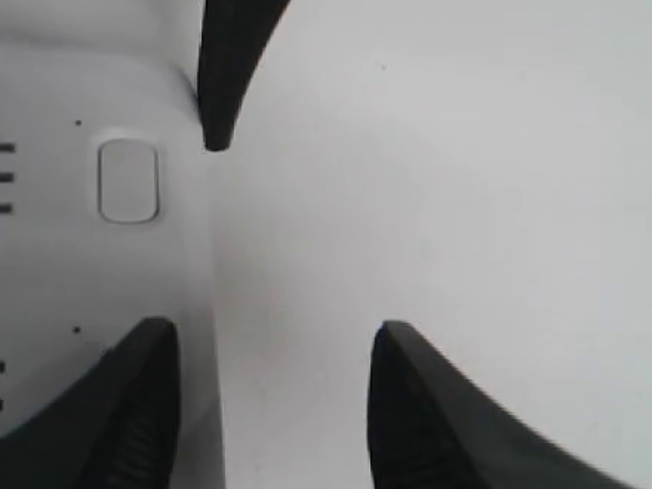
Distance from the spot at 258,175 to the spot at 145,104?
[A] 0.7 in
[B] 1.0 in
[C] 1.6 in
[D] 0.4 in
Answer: C
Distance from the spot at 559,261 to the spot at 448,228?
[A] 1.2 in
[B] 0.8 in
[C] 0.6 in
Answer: A
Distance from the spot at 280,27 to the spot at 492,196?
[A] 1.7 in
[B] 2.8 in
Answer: B
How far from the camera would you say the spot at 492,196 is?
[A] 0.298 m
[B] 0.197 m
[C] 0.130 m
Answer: B
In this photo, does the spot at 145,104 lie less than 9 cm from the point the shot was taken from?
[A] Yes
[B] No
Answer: B
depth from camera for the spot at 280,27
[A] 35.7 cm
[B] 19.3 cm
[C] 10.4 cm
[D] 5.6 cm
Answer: B
